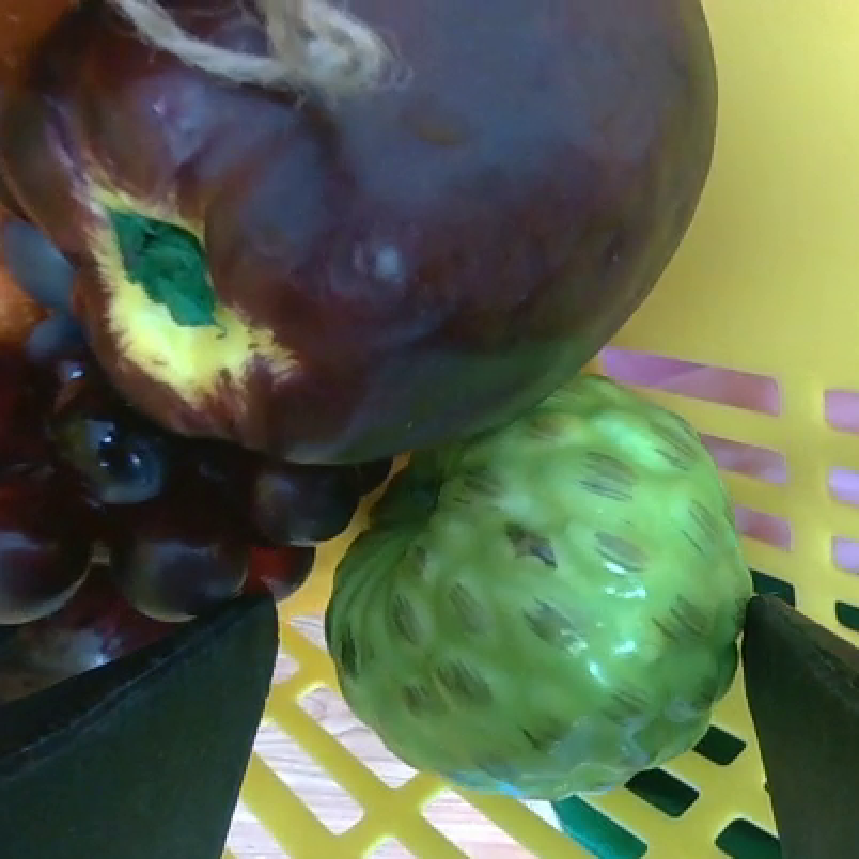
If the frame were rotated by two half-turns, where would the bumpy green fruit at (543,588) sit relative to the dark purple apple at (398,191), left or right?

right

After releasing the bumpy green fruit at (543,588), which way in the camera image should the wrist move to get to the dark purple apple at (398,191), right or left?

left

In a nearest-first ordering of the dark purple apple at (398,191) and the bumpy green fruit at (543,588) by distance from the camera, would placing the bumpy green fruit at (543,588) first be wrong or correct?

wrong

